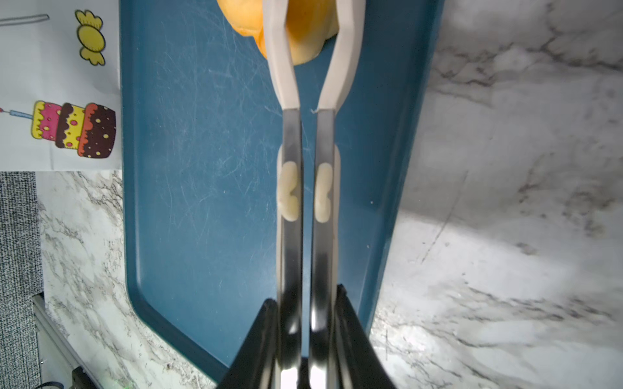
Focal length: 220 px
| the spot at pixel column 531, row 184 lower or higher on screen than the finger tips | higher |
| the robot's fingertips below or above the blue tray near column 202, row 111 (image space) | below |
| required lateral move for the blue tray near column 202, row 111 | left |
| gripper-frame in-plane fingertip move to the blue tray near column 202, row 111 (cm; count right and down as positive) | -8.6, -6.1 |
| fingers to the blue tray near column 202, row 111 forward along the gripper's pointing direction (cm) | 12.6 |
